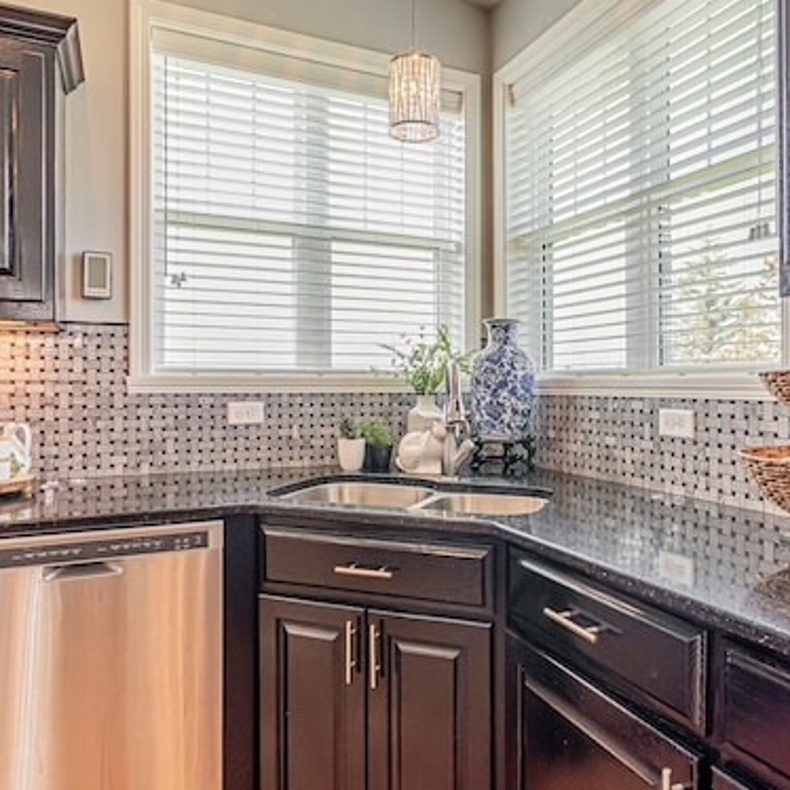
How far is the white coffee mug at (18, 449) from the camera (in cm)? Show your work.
Opposite edges: (13, 422), (27, 475)
Physical size ≈ 15.7 cm
Apparent size = √((27 - 13)² + (475 - 422)²) = 55 px
Focal length ≈ 760 px
Depth = focal length · physical size / apparent size = 760 · 15.7 / 55 = 216.9 cm
